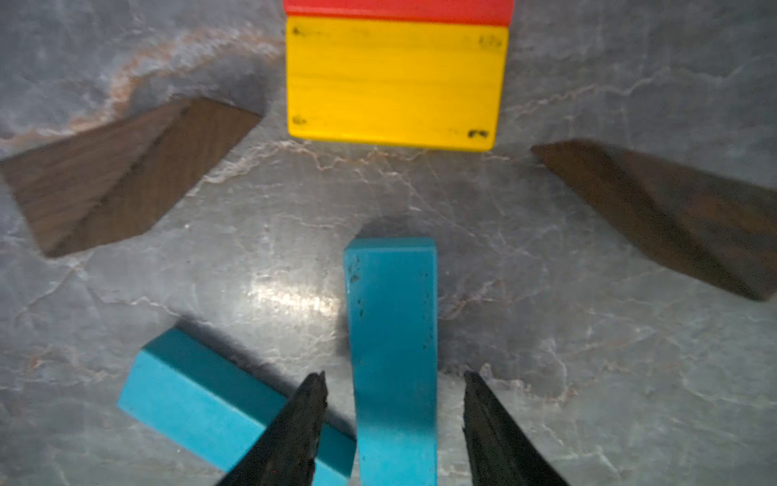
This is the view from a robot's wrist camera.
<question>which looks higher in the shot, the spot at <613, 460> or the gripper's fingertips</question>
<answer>The gripper's fingertips</answer>
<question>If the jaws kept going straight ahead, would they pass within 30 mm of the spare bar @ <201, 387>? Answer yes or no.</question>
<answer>No</answer>
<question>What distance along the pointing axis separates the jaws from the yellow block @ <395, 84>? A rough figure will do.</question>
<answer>0.02 m</answer>
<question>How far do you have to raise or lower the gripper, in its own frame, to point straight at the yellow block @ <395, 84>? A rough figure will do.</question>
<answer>Up 0.09 m</answer>
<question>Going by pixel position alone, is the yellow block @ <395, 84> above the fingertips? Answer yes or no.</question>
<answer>Yes</answer>
